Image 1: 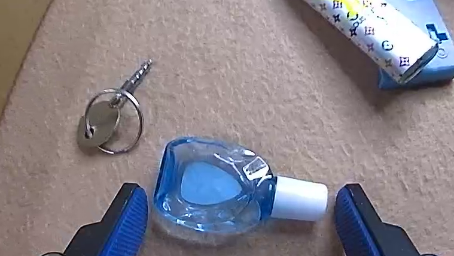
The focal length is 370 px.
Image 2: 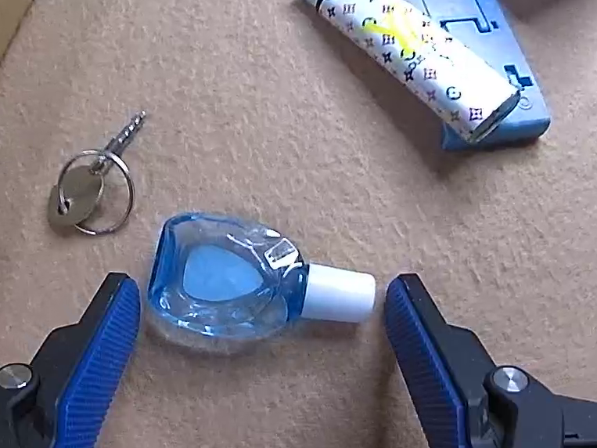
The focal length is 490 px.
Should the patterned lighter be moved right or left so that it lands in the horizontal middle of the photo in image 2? Left
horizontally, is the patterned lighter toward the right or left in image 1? Right
